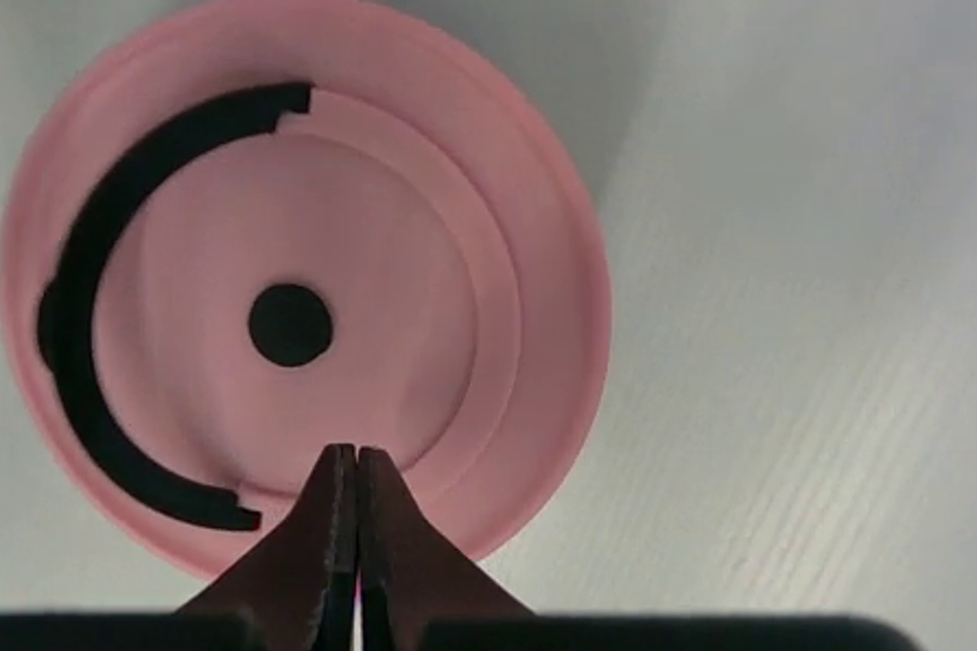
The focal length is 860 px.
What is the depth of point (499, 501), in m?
0.17
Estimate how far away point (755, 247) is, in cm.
21.7
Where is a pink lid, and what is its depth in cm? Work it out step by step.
Pixel: (374, 267)
Opposite edges: (1, 301), (603, 257)
Size in the image = sqrt((603 - 1)^2 + (301 - 257)^2) = 604 px
Physical size: about 11.8 cm
Distance from the camera = focal length * physical size / size in the image = 860 * 11.8 / 604 = 16.8 cm
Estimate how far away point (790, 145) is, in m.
0.21
